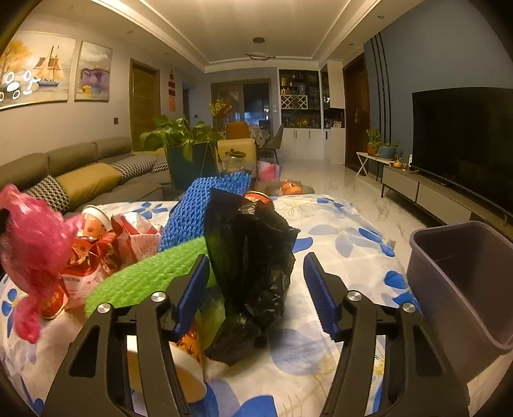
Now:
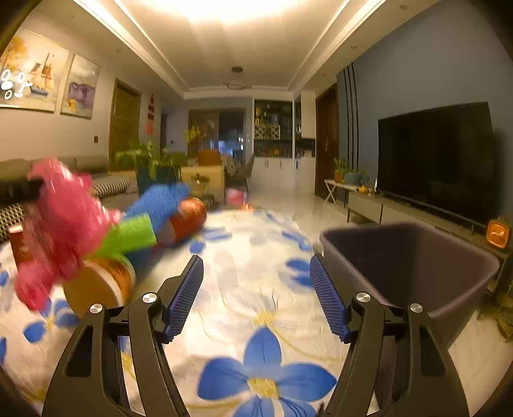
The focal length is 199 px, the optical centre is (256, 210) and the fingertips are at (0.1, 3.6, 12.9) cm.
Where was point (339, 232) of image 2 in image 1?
[421, 234]
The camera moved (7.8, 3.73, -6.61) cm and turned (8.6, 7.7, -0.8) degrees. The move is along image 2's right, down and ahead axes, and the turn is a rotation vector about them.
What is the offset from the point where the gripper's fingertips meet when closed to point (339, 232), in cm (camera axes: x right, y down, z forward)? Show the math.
Match in image 1: (421, 234)
Lens distortion: too large to triangulate
Depth ~ 29.1 cm
Right of the camera ~ 13.0 cm
Down from the camera ~ 3.4 cm
From the fingertips = (right, down, depth) - fingertips = (13.0, 3.4, 29.1) - (0.1, 3.6, 12.9) = (12.9, -0.2, 16.2) cm
Between the fingers? no
